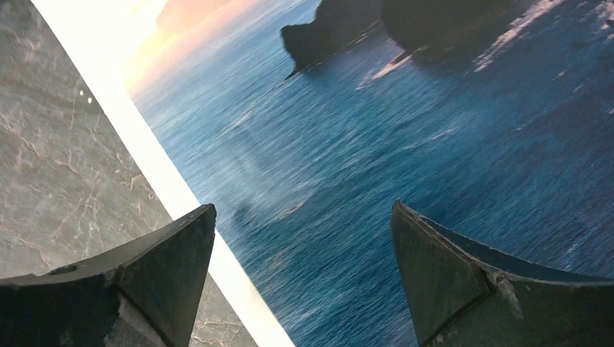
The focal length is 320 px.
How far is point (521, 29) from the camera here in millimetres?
169

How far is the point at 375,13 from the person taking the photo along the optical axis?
0.575ft

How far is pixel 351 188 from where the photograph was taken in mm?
169

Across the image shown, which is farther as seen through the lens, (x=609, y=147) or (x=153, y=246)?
(x=609, y=147)

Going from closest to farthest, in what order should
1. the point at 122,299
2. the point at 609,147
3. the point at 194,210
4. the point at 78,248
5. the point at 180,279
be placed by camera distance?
the point at 122,299, the point at 180,279, the point at 194,210, the point at 609,147, the point at 78,248

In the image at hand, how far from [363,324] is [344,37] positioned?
154 millimetres

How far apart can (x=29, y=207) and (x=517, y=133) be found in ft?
0.915

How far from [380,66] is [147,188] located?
14.8cm

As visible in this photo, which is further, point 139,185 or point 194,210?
point 139,185

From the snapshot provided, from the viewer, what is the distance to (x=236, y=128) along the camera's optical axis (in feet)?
0.584

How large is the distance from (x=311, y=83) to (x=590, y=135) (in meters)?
0.147

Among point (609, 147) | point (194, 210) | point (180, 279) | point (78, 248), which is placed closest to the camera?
point (180, 279)

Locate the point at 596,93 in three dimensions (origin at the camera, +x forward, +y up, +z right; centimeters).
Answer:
(16.4, 4.1, 14.9)

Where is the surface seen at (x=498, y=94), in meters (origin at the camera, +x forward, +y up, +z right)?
(0.167, 0.042, 0.101)

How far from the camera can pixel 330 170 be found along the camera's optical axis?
17.1 centimetres

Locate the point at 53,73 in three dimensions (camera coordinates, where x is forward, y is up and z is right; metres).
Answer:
(0.192, 0.061, -0.155)

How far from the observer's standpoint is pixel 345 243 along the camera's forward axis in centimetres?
16.7

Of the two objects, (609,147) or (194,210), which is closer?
(194,210)

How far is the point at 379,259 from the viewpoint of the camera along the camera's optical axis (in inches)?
6.48

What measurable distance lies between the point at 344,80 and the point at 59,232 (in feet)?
0.613

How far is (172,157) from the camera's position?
0.591ft

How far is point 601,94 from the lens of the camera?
0.163 m

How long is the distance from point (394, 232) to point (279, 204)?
0.063 m
